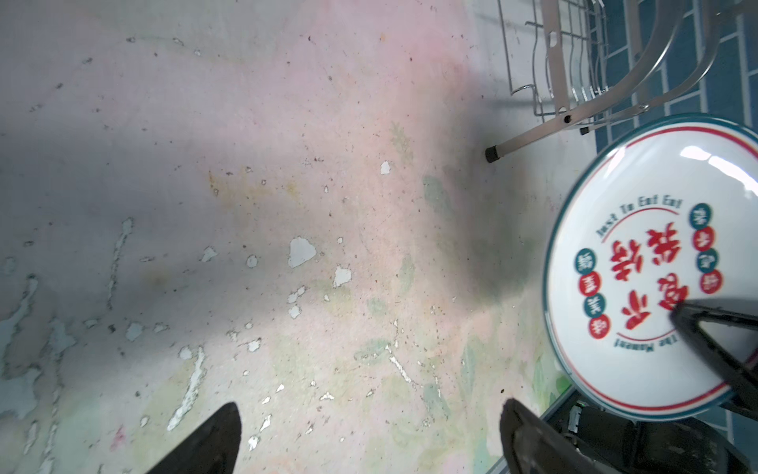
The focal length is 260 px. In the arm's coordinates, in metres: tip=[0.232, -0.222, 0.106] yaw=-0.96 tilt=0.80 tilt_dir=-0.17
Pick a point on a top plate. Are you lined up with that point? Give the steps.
Top plate: pixel (651, 242)
Where the gripper would land if lowered straight down: (287, 347)
Gap right in the picture ≈ 0.214 m
Gap up in the picture ≈ 0.064 m
Picture right, in the arm's axes = (cos(yaw), sin(yaw)) = (cos(-0.96), sin(-0.96)) = (0.574, -0.819)
Picture up, in the arm's axes = (-sin(yaw), cos(yaw)) = (0.819, 0.574)
Move = gap right * picture right + gap up * picture up = 0.214 * (0.574, -0.819) + 0.064 * (0.819, 0.574) = (0.175, -0.139) m
Goal = tip + move = (0.232, -0.222) + (0.175, -0.139) = (0.407, -0.361) m
Length of the move = sqrt(0.175^2 + (-0.139)^2) = 0.223 m
Lined up (within 0.02 m)? 0.223 >= 0.02, so no
